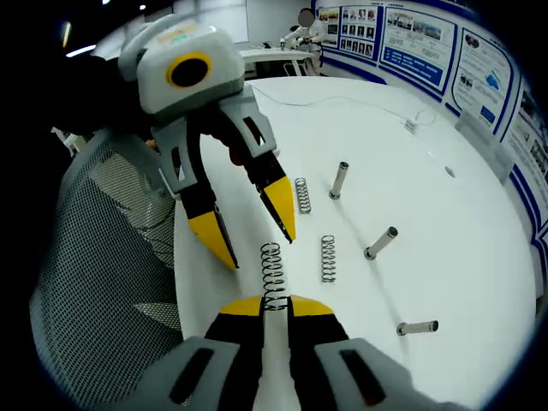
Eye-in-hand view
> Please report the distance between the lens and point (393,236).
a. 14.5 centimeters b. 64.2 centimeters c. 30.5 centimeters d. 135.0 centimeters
a
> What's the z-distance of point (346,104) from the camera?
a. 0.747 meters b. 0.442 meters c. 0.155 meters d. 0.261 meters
b
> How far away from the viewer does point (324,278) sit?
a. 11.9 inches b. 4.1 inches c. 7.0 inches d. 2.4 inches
c
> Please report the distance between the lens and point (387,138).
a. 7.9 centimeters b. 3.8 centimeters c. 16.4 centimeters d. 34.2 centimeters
d
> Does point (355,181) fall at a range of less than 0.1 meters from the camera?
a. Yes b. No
b
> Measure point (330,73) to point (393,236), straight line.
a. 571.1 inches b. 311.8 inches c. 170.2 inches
c
